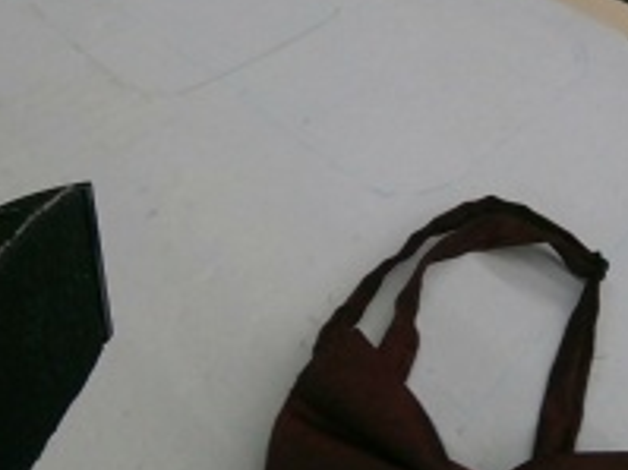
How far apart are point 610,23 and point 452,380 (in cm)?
26.5

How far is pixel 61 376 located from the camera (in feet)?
0.27

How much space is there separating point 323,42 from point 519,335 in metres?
0.20

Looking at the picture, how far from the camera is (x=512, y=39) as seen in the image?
377 millimetres

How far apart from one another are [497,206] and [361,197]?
58mm

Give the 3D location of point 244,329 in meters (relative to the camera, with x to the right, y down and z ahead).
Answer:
(-0.025, 0.034, 0.255)

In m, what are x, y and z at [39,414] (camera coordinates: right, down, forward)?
(-0.030, 0.020, 0.079)

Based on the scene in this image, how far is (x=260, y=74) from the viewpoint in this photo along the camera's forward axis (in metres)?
0.35

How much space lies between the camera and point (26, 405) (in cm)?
7.6

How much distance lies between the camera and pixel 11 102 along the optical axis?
1.098ft

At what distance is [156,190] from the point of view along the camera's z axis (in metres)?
0.30

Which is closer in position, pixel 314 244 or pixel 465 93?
pixel 314 244

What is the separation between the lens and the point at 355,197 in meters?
0.30

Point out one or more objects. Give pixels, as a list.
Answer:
- dark red bow tie (478, 430)

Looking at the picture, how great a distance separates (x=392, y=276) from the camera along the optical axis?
0.27 metres

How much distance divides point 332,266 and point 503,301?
0.07 metres

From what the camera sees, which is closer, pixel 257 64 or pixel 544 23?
pixel 257 64

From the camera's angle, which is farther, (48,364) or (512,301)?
(512,301)
